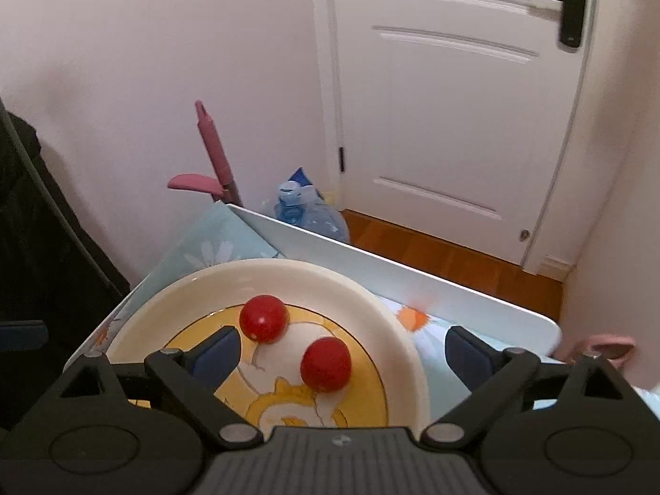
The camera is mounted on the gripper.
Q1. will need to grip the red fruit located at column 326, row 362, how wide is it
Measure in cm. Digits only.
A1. 3

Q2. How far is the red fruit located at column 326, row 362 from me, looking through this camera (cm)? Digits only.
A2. 19

